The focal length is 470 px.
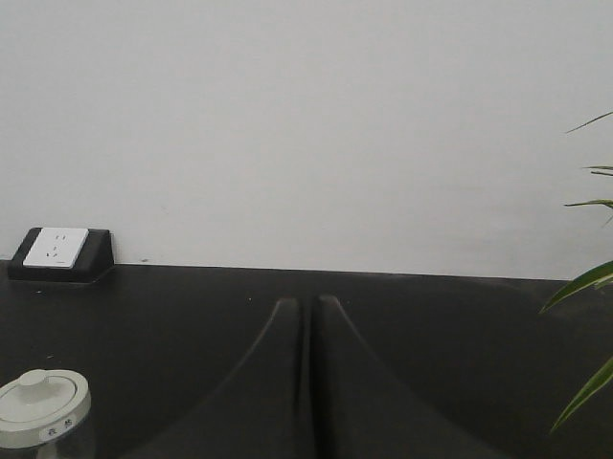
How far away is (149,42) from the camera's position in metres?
0.775

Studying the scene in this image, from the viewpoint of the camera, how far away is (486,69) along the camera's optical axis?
76.3 cm

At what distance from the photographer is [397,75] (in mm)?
771

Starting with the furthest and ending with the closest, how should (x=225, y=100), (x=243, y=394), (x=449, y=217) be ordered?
(x=449, y=217) > (x=225, y=100) > (x=243, y=394)

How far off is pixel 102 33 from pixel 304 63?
33.1 centimetres

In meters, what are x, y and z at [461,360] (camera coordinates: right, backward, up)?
(0.195, -0.613, -0.192)

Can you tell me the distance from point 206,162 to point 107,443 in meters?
0.488

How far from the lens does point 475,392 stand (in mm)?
553

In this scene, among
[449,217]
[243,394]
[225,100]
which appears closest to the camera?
[243,394]

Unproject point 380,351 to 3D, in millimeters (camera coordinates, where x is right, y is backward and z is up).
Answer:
(96, -636, -187)

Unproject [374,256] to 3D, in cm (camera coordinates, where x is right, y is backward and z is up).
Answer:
(12.2, -87.7, -8.2)

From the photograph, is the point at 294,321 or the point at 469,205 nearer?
the point at 294,321

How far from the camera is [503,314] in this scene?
2.415ft

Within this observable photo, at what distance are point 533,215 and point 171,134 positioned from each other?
25.72 inches

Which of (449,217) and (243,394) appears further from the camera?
(449,217)

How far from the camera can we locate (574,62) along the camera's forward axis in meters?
0.757

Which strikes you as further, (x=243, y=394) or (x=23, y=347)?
(x=23, y=347)

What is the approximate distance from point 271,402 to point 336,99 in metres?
0.749

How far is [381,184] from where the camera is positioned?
83.4 centimetres

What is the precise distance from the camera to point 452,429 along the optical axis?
0.069 m

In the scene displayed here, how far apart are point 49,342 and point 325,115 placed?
1.738 feet

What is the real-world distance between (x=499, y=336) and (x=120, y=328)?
1.755ft

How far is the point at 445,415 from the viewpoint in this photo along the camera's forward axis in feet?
1.690
